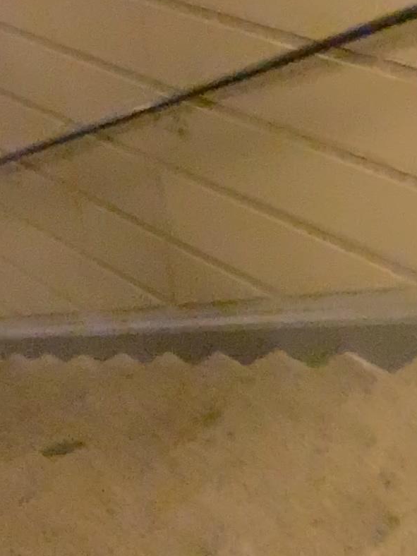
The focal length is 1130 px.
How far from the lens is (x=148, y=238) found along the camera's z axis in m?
4.25

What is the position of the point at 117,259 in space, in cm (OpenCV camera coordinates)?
(-36, -7, 450)

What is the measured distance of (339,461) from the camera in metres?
2.68

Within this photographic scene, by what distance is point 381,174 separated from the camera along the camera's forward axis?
3.12 m

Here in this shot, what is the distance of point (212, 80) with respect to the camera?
3.57 m

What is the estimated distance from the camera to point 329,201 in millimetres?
3341

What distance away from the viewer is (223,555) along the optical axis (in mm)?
2343

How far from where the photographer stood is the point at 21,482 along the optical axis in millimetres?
3380

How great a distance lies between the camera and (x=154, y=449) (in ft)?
10.7

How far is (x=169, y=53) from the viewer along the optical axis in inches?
146

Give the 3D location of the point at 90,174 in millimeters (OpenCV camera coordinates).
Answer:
(-456, -400, 4415)

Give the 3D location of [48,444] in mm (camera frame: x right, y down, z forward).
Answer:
(-514, 536, 3699)
